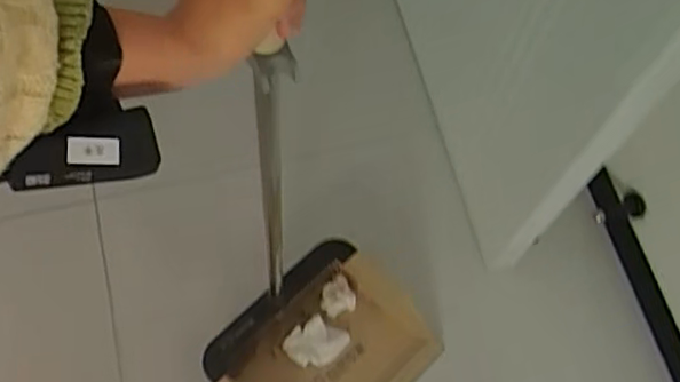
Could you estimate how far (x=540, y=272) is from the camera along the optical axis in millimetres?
1261

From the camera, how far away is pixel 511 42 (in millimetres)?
912

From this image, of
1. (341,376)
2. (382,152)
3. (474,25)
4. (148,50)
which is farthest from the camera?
(382,152)

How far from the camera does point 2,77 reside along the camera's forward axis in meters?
0.284

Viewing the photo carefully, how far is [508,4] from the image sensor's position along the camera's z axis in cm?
88.3

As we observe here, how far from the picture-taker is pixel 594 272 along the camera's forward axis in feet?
4.069

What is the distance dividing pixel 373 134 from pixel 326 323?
1.059 feet

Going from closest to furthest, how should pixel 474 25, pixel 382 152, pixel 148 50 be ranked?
pixel 148 50, pixel 474 25, pixel 382 152

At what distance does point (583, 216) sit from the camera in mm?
1243

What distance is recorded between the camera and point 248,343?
3.292 feet

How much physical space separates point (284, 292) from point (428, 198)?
0.327 metres

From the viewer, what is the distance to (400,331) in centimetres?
107.0

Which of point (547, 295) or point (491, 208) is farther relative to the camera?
point (547, 295)

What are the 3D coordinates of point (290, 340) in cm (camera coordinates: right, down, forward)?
(-7.3, 21.9, 103.6)

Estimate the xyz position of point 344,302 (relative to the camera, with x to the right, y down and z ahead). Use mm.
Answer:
(6, 171, 1081)

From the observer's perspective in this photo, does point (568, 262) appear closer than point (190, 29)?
No

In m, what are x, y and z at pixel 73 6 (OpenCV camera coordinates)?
(-0.121, -0.084, 0.323)

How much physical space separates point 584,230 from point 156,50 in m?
1.016

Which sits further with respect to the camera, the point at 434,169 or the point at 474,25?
the point at 434,169

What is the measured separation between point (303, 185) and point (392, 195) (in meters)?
0.154

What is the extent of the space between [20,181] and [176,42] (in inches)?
4.19

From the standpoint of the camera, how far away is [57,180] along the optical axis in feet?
1.132

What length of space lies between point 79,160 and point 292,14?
14.6 cm
